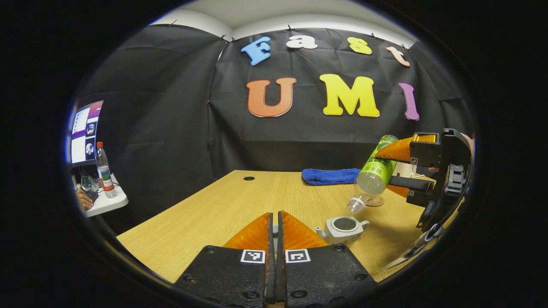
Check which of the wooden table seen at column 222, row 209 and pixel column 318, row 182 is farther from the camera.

pixel column 318, row 182

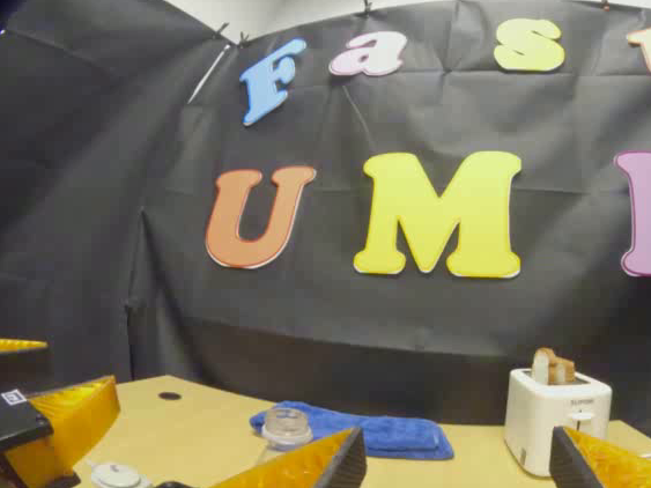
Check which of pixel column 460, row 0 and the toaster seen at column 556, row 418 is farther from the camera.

pixel column 460, row 0

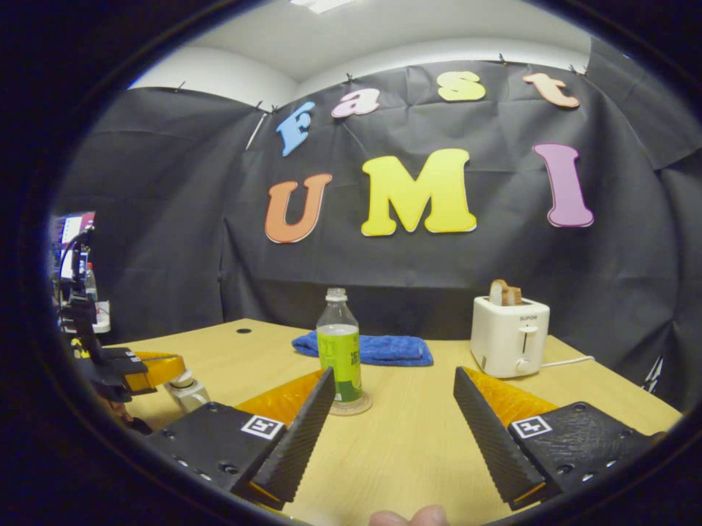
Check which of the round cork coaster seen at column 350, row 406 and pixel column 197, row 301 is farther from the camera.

pixel column 197, row 301

